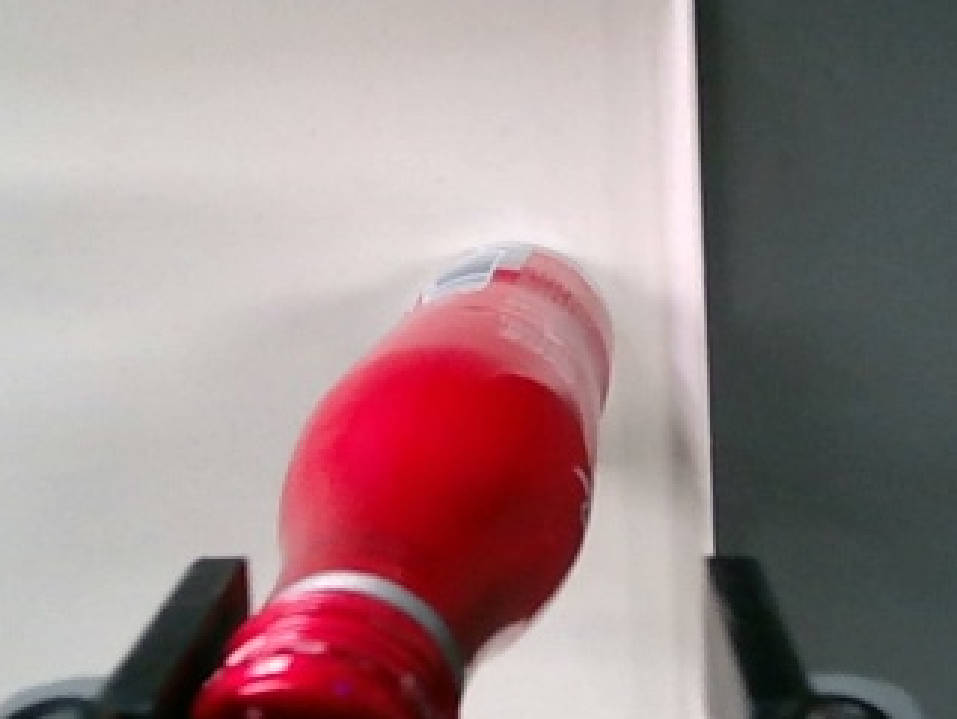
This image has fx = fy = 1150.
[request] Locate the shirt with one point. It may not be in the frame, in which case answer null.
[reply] null
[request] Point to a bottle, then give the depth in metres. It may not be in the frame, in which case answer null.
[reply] (462, 479), 0.15 m
